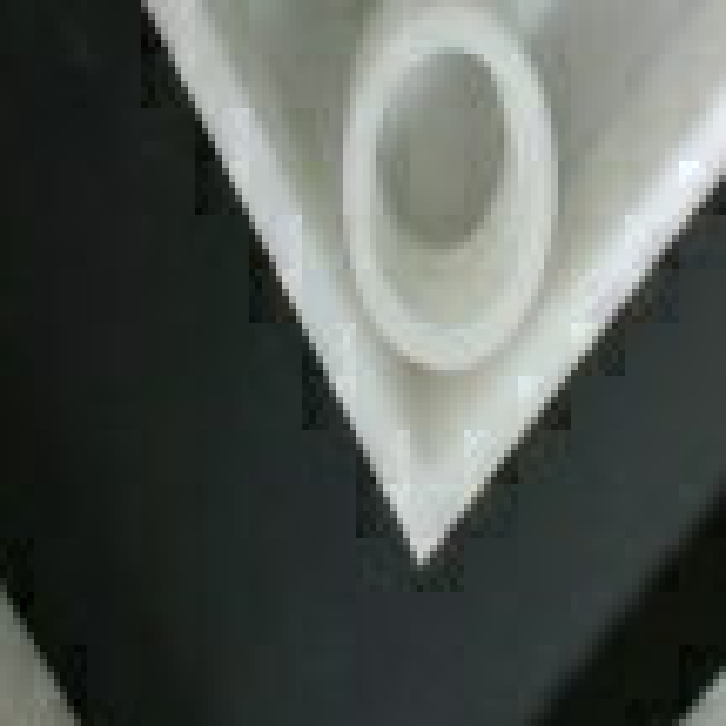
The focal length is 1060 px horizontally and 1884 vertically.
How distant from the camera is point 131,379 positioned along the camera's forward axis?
191 millimetres

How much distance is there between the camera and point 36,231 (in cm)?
18.5

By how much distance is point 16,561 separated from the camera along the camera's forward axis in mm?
197

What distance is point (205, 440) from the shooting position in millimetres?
194

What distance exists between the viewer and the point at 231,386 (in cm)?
19.2

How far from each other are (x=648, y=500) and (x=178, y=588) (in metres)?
0.088

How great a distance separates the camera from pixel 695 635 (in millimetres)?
205

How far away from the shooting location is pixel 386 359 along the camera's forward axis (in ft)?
0.526

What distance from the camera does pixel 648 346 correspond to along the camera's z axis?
7.61 inches

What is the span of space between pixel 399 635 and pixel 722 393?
6.5 cm

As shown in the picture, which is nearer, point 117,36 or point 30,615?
point 117,36

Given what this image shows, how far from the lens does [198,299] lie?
18.9 cm

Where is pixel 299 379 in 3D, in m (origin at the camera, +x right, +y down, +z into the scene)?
(-0.012, 0.002, 0.193)

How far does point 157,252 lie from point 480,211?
57mm

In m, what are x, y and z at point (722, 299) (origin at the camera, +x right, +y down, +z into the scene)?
(0.065, -0.007, 0.192)

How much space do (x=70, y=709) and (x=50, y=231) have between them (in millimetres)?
53

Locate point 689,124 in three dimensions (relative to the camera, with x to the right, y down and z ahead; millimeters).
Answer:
(47, -19, 152)

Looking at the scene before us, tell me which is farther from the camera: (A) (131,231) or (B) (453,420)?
(A) (131,231)

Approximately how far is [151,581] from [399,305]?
2.72 inches

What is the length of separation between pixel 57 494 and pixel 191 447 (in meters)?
0.025

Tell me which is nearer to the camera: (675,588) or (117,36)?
(117,36)
